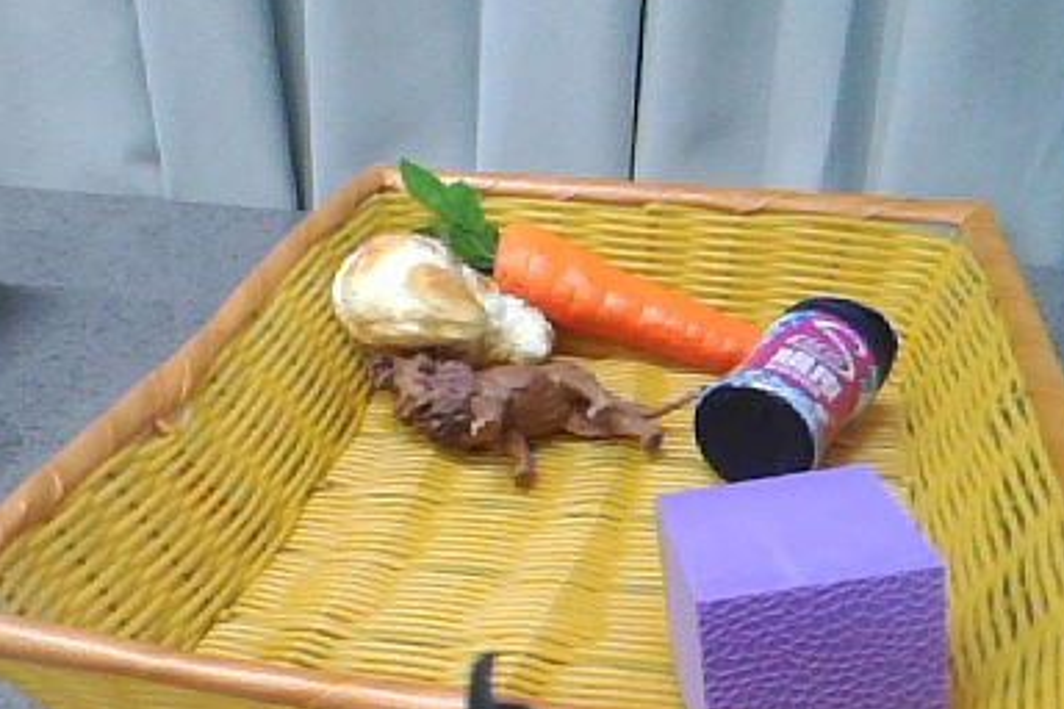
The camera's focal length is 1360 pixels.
Q: The small can @ <768, 419> — how wide is it in reality? Tell me briefly.
A: Maybe 4.2 centimetres.
Q: which one is more distant the yellow basket or the carrot @ <541, 267>
Answer in a sentence.
A: I'd go with the carrot.
Q: Please, the length of the small can @ <768, 419>? Answer in a sentence.
A: I'd guess 8.7 centimetres.
Q: Which sits further from the lens, the small can @ <768, 419> or the purple block? Answer in a sentence.
A: The small can lies farther out.
